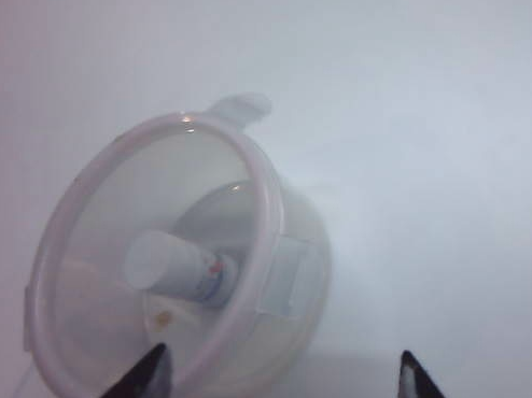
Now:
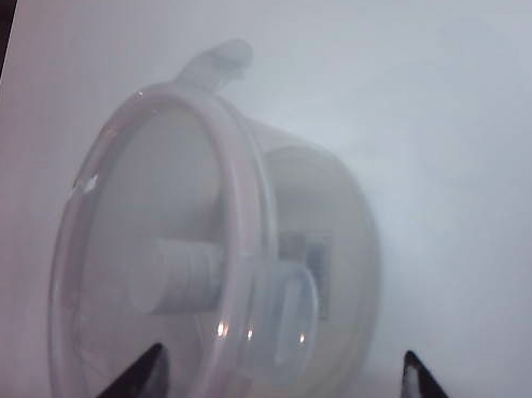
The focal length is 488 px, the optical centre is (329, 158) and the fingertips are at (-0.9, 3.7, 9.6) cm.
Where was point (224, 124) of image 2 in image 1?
[255, 148]
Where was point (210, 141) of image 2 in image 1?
[239, 159]
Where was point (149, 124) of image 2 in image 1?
[162, 141]
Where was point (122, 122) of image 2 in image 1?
[135, 136]
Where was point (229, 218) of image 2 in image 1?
[258, 207]
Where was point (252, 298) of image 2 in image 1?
[274, 260]
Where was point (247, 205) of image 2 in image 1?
[272, 200]
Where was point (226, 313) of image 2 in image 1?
[253, 269]
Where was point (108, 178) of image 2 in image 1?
[104, 180]
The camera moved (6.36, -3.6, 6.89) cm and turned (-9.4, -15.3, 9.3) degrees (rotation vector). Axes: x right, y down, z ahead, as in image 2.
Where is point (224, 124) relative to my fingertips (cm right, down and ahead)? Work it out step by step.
Match in image 1: (255, 148)
Lens distortion: small
Without the rotation = (255, 148) rotated by (9.4, 15.3, -9.3) degrees = (378, 69)
Disparity in x = 378 − 224 = 154 px
Pixels from centre = 378 − 329 = 49 px
Depth = (focal length × move right − pixels from centre × move ahead) ÷ disparity = (488 × 6.36 − 49 × 6.89) ÷ 154 = (3103.68 − 337.61) ÷ 154 = 2766.07 ÷ 154 = 18.0 cm
Right of the camera = (x − centre x) × depth ÷ focal length = (224 − 329) × 18.0 ÷ 488 = -3.9 cm
Down from the camera = (y − centre y) × depth ÷ focal length = (124 − 158) × 18.0 ÷ 488 = -1.3 cm
Offset = (right, down, depth) − fingertips = (-3.9, -1.3, 18.0) − (-0.9, 3.7, 9.6) = (-3.0, -5.0, 8.4) cm
If I closed now, would that point be between the fingertips? no
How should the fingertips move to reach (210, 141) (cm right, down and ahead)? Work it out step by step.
Match in image 1: (239, 159)
Lens distortion: small
Without the rotation = (239, 159) rotated by (9.4, 15.3, -9.3) degrees = (365, 83)
Disparity in x = 365 − 210 = 155 px
Pixels from centre = 365 − 329 = 36 px
Depth = (focal length × move right − pixels from centre × move ahead) ÷ disparity = (488 × 6.36 − 36 × 6.89) ÷ 155 = (3103.68 − 248.04) ÷ 155 = 2855.64 ÷ 155 = 18.4 cm
Right of the camera = (x − centre x) × depth ÷ focal length = (210 − 329) × 18.4 ÷ 488 = -4.5 cm
Down from the camera = (y − centre y) × depth ÷ focal length = (141 − 158) × 18.4 ÷ 488 = -0.6 cm
Offset = (right, down, depth) − fingertips = (-4.5, -0.6, 18.4) − (-0.9, 3.7, 9.6) = (-3.6, -4.3, 8.8) cm
If I closed now, would that point be between the fingertips? no
